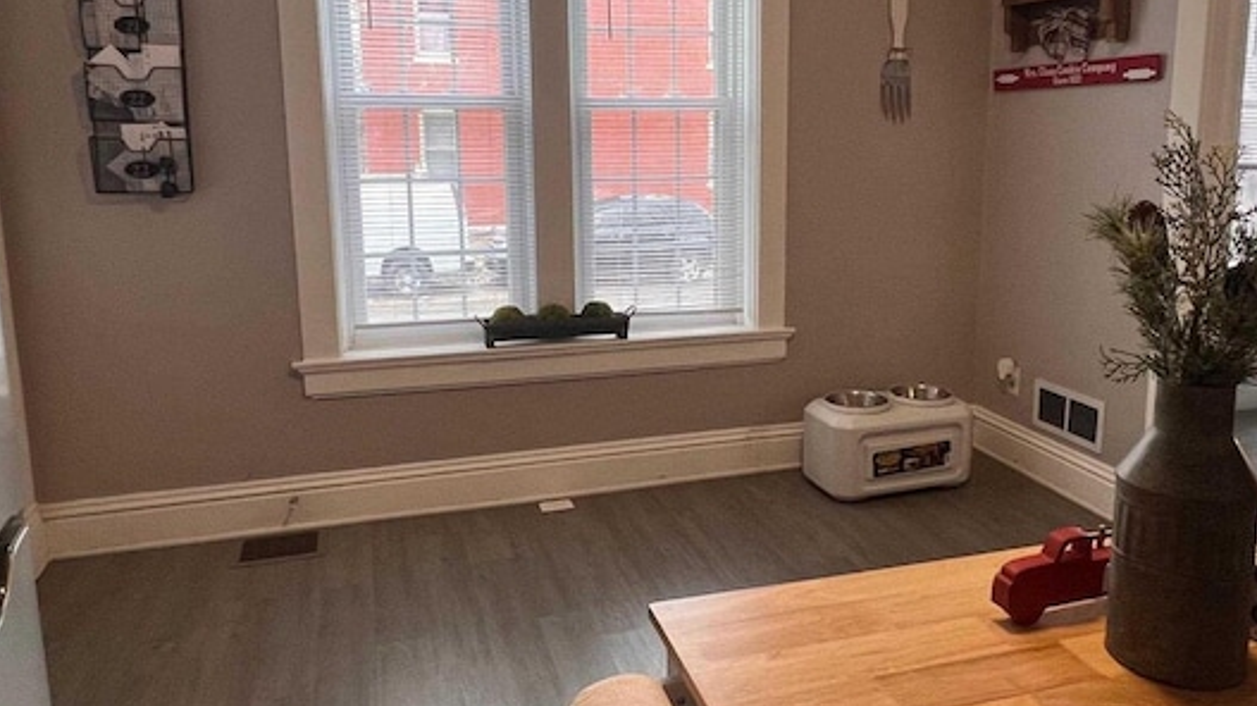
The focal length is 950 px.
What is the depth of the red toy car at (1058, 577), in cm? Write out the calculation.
Edge pixels: (991, 601), (1111, 548)
Physical span ≈ 17.0 cm
Apparent span = √((1111 - 991)² + (601 - 548)²) = 131 px
Depth = focal length · physical span / apparent span = 950 · 17.0 / 131 = 123.3 cm
